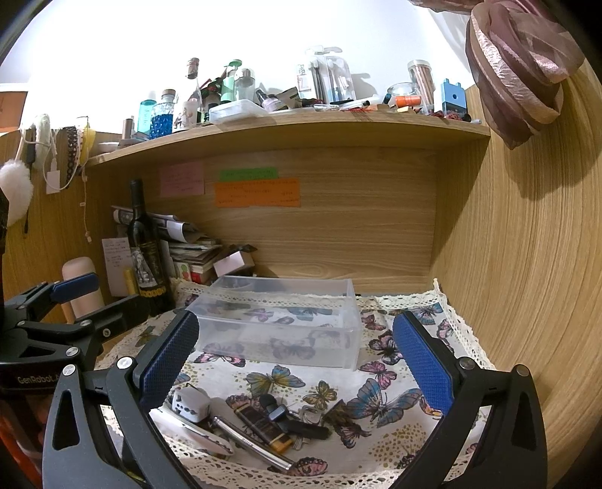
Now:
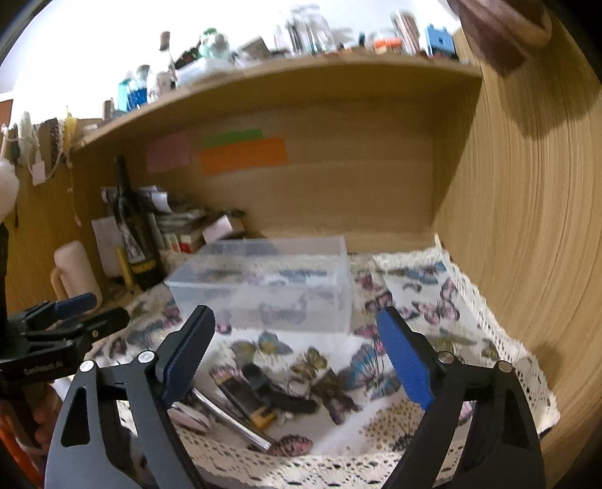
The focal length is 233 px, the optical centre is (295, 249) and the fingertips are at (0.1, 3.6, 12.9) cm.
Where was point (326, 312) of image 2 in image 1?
[333, 349]
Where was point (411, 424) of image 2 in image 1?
[413, 445]
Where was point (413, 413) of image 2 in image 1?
[414, 437]
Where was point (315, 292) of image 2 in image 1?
[322, 330]
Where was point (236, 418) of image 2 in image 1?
[256, 442]
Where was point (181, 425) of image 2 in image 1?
[202, 449]
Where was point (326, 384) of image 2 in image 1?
[339, 413]
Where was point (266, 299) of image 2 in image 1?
[276, 335]
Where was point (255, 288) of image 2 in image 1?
[265, 323]
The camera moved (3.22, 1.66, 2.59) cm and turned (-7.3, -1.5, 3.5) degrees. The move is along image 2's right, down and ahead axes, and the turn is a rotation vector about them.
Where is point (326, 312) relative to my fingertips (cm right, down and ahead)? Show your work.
In image 1: (333, 349)
Lens distortion: too large to triangulate
Depth by eye ≈ 27.2 cm
Right of the camera ≈ 3.7 cm
Down from the camera ≈ 7.5 cm
Offset = (right, down, depth) − fingertips = (3.7, 7.5, 27.2) − (0.1, 3.6, 12.9) = (3.6, 3.9, 14.3) cm
Between the fingers? no
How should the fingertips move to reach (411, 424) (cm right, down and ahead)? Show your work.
In image 1: (413, 445)
Lens distortion: too large to triangulate
Depth by eye ≈ 14.0 cm
Right of the camera ≈ 10.1 cm
Down from the camera ≈ 15.1 cm
Offset = (right, down, depth) − fingertips = (10.1, 15.1, 14.0) − (0.1, 3.6, 12.9) = (10.0, 11.5, 1.1) cm
Between the fingers? no
